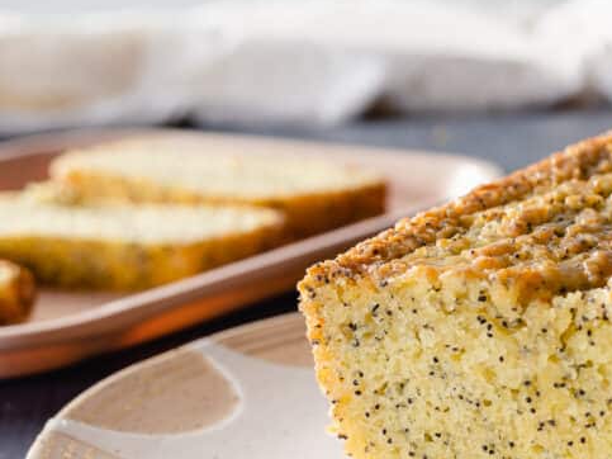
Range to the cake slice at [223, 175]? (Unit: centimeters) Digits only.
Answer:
73.9
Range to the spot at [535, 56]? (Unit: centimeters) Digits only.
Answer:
94.9
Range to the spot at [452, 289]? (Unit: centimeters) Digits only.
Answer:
47.4
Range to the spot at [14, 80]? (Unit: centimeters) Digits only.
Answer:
90.4
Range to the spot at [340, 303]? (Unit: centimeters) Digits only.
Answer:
48.6
